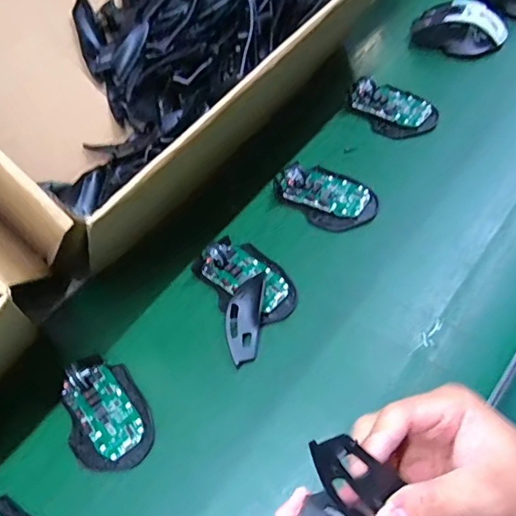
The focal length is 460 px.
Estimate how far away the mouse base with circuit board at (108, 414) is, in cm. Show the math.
Edges: (100, 357), (100, 472)
Physical span ~ 10.4 cm
Apparent span = 472 - 357 = 115 px
Depth = focal length * physical span / apparent span = 460 * 10.4 / 115 = 41.6 cm
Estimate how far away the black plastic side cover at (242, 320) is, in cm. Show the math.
Edges: (246, 280), (240, 367)
Physical span ~ 8.4 cm
Apparent span = sqrt((246 - 240)**2 + (367 - 280)**2) = 87 px
Depth = focal length * physical span / apparent span = 460 * 8.4 / 87 = 44.4 cm
